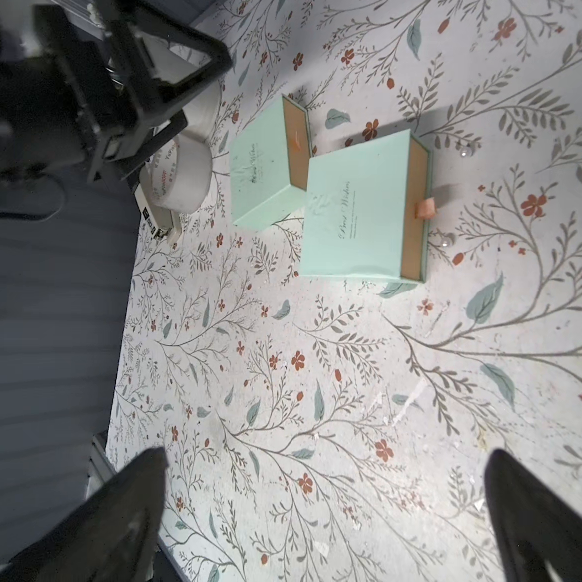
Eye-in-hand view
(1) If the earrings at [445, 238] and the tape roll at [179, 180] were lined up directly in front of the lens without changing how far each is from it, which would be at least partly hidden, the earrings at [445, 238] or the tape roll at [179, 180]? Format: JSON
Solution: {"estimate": "the tape roll"}
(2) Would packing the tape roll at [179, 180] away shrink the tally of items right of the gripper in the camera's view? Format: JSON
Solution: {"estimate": "no"}
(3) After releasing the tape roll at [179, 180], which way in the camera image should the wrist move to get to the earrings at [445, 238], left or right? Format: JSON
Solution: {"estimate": "right"}
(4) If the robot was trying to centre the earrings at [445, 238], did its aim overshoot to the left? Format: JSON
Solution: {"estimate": "yes"}
